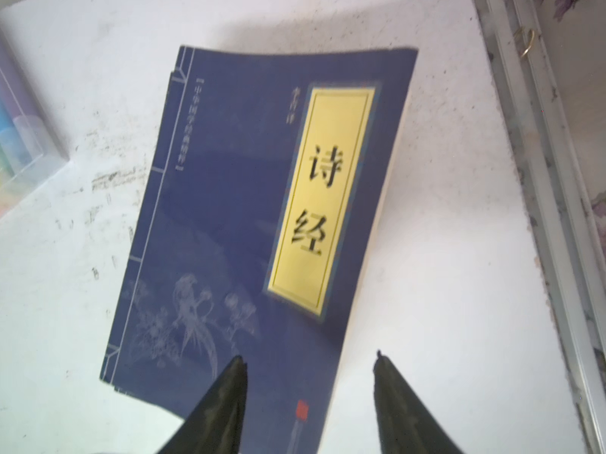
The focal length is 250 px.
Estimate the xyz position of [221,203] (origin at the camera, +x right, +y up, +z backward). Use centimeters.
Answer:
(-4.3, 1.2, -13.4)

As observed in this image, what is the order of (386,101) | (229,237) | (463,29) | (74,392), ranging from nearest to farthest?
(386,101), (229,237), (463,29), (74,392)

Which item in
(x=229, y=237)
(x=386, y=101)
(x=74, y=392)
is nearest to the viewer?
(x=386, y=101)

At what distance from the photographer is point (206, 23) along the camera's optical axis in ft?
0.593

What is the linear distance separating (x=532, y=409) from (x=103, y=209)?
31.1 centimetres

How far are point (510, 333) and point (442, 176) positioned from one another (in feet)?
0.327

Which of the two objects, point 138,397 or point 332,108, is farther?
point 138,397

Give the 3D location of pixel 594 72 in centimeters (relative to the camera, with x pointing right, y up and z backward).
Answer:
(20.0, 9.9, -17.4)

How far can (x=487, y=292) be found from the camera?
0.522 ft

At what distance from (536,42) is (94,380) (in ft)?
1.356

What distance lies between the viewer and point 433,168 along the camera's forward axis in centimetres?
16.3

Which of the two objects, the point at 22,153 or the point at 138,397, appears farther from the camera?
the point at 22,153

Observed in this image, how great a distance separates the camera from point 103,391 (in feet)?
0.603

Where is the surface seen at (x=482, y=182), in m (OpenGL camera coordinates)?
(0.113, 0.026, -0.160)

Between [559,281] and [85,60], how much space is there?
35.9cm

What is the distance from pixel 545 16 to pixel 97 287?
39.1cm

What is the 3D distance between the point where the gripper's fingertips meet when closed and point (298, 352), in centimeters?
2.1

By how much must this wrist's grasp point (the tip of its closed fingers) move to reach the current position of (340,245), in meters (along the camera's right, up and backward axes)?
(0.016, 0.043, -0.013)

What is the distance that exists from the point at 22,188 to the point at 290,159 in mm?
222

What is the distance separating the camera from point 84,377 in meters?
0.186

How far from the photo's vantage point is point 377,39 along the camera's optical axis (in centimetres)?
16.9

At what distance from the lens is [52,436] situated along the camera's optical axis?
187 mm

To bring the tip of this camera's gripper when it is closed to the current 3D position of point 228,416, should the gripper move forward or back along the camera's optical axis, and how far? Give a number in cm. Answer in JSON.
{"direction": "back", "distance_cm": 2.1}

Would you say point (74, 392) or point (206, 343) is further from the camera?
point (74, 392)

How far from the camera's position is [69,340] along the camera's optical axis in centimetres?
18.8

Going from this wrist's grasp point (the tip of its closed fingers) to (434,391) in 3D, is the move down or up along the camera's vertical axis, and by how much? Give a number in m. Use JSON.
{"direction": "down", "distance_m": 0.046}

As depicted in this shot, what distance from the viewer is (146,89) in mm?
185
